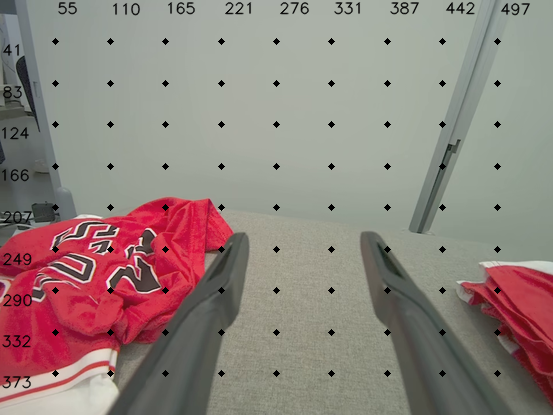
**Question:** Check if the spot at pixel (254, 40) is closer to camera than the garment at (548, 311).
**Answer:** no

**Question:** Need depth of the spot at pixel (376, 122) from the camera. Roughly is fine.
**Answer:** 66 centimetres

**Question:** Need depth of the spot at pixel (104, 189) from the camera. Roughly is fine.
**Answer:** 81 centimetres

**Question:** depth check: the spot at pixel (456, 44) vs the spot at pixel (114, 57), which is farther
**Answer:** the spot at pixel (114, 57)

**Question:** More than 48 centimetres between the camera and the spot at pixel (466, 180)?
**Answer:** yes

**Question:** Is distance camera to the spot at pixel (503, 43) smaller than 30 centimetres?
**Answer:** no

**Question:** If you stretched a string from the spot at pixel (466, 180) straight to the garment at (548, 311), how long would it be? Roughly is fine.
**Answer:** 58 centimetres

